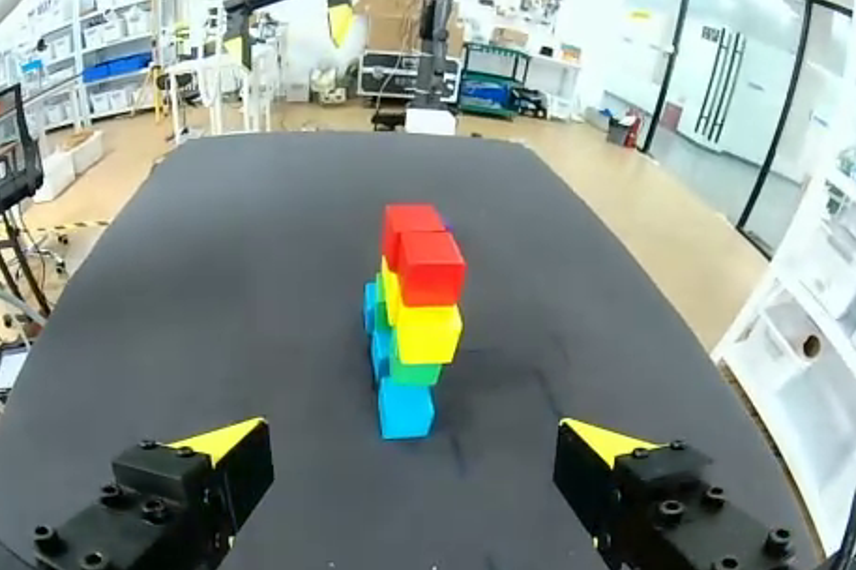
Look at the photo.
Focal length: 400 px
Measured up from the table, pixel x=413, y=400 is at 30 mm.
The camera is 234 mm above the table.
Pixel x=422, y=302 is 96 mm above the table.
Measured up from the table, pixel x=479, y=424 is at 0 mm.
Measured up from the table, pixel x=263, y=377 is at 0 mm.
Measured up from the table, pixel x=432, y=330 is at 86 mm.
